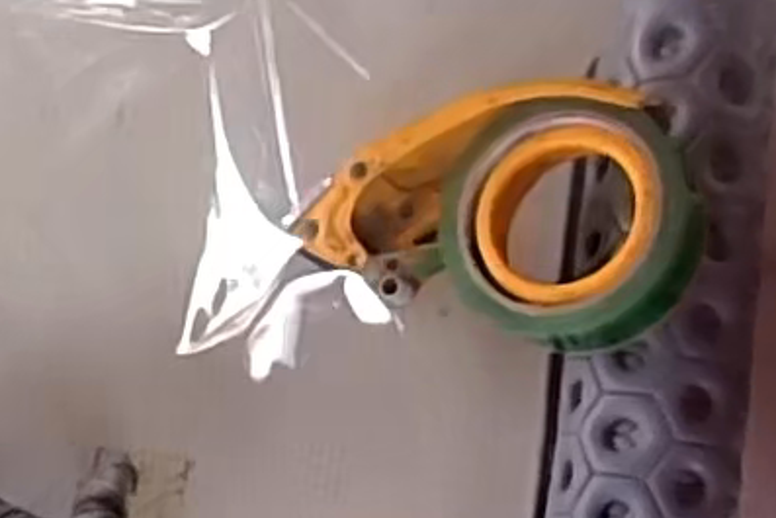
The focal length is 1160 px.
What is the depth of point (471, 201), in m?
0.446
